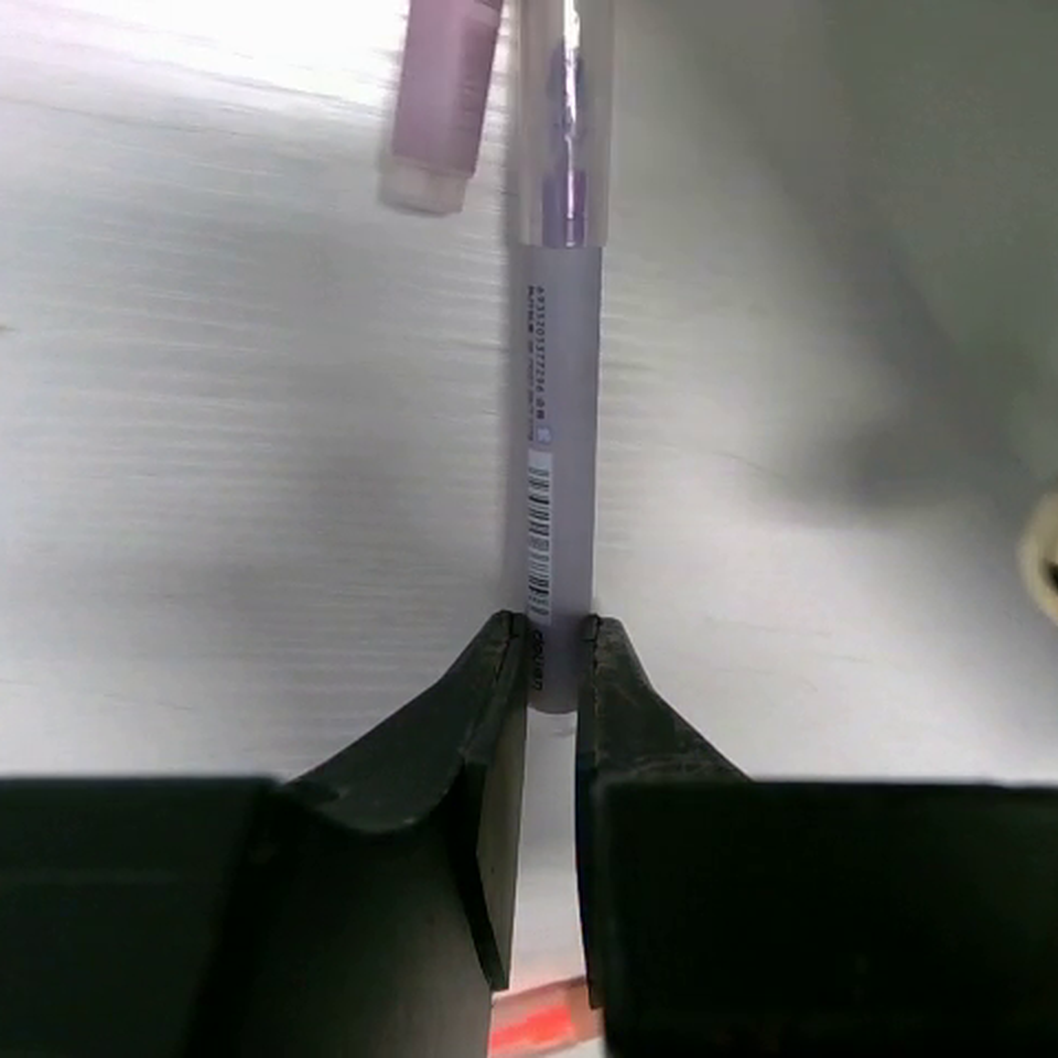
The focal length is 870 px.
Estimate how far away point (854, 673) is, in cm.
17.6
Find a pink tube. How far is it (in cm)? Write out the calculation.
Location: (452, 34)
Opposite edges: (400, 96), (483, 109)
Span in the image = sqrt((483 - 400)**2 + (109 - 96)**2) = 84 px
Actual span ~ 1.1 cm
Depth = focal length * actual span / span in the image = 870 * 1.1 / 84 = 11.4 cm
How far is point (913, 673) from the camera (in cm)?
18.0
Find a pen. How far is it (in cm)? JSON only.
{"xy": [565, 34], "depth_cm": 11.5}
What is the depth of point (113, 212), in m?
0.115
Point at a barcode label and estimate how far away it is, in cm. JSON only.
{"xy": [541, 461], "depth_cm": 13.3}
